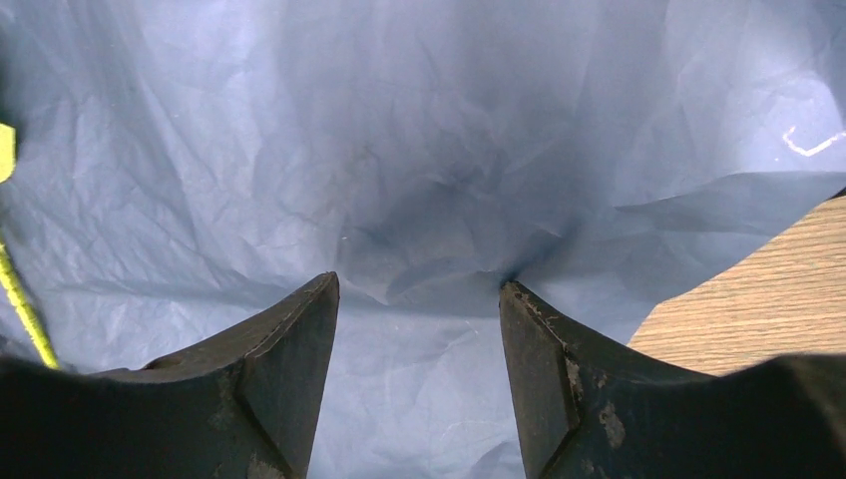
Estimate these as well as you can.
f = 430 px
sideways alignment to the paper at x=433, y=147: 0.6 centimetres right
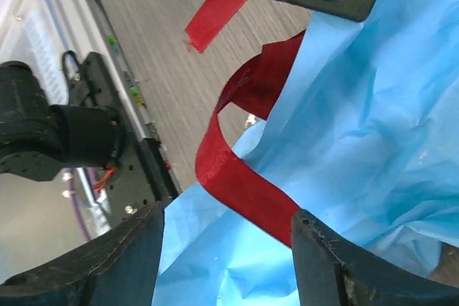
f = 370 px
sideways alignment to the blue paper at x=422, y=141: 9.5 centimetres right
